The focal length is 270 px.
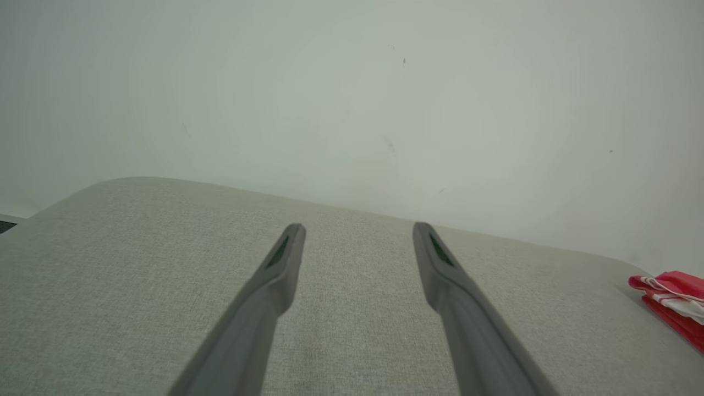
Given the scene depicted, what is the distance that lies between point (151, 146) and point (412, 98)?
570mm

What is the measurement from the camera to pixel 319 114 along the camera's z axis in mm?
561

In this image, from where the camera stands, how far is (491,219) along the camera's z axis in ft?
2.338

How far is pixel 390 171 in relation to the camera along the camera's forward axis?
0.631 metres

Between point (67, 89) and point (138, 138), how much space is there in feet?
0.511

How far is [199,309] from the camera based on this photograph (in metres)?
0.211

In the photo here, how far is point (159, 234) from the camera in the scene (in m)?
0.281

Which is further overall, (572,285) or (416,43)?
(416,43)

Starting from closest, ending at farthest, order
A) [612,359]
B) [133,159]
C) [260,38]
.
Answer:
1. [612,359]
2. [260,38]
3. [133,159]

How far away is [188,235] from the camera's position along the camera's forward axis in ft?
0.940

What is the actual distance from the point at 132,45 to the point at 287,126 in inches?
12.57

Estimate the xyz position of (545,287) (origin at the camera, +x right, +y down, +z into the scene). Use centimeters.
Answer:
(25.8, 10.4, 35.3)

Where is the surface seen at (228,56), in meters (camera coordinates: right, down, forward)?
(-0.239, -0.293, 0.502)

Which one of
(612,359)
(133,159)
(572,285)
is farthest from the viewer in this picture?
(133,159)

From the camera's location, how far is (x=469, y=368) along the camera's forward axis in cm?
6.1

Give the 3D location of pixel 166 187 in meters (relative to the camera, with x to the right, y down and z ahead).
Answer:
(-0.268, -0.032, 0.378)

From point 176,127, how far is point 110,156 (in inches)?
6.99

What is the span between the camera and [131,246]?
10.10 inches

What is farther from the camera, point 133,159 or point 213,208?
point 133,159

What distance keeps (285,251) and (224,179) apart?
0.594 metres

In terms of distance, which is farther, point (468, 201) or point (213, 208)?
point (468, 201)

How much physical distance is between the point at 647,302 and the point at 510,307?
0.959 feet

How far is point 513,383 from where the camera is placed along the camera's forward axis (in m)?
0.052
